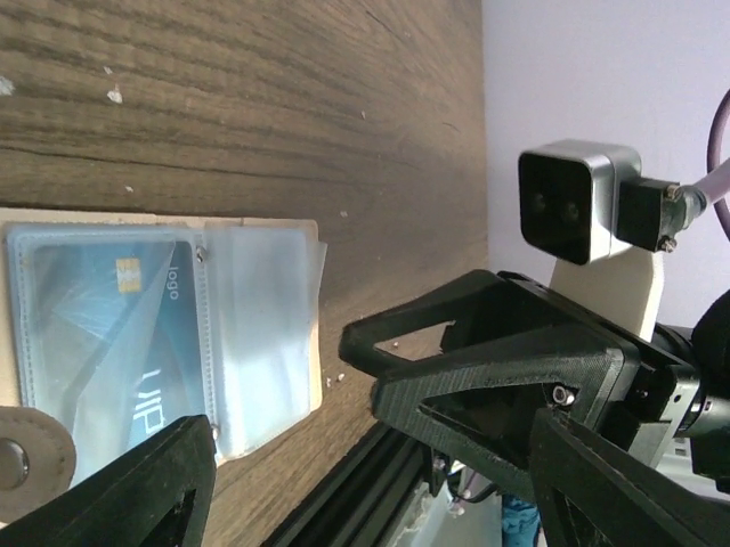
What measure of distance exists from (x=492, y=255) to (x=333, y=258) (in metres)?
0.538

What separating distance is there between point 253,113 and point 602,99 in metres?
0.640

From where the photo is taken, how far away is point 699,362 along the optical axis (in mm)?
197

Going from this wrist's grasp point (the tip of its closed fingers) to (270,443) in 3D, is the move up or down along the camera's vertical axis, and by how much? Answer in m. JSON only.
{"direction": "down", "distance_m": 0.048}

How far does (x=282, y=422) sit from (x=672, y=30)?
2.441 ft

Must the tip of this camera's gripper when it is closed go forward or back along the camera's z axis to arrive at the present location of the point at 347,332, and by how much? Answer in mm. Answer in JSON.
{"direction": "forward", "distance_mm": 81}

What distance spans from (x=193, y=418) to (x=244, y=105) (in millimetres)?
160

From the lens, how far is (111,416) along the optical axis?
14.0cm

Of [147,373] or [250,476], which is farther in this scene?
[250,476]

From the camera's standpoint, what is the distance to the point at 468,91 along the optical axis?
1.951ft

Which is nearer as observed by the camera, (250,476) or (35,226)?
(35,226)

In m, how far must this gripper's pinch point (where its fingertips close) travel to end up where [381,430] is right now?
0.262

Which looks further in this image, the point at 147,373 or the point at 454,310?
the point at 454,310

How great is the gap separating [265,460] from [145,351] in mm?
97

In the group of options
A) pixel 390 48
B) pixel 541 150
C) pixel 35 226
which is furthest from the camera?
pixel 390 48

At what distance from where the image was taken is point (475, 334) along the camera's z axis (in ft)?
0.657

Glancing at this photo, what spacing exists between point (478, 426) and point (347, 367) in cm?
14.1

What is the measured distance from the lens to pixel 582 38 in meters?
0.665

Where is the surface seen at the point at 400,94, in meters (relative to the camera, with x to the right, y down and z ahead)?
(0.027, -0.156, 0.378)

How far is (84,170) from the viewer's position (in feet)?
0.454

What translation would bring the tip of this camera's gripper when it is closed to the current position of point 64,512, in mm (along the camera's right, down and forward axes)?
(-39, -5, -39)

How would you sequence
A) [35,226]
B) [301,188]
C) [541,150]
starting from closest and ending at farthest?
[35,226] → [541,150] → [301,188]

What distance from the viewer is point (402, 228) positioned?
0.382 m

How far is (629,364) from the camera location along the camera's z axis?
0.490 ft

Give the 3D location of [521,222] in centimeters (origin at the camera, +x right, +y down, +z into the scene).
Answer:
(6.6, -2.4, 19.4)

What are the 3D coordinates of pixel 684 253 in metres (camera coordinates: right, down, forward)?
(0.460, -0.035, 0.645)

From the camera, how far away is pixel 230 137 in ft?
0.643
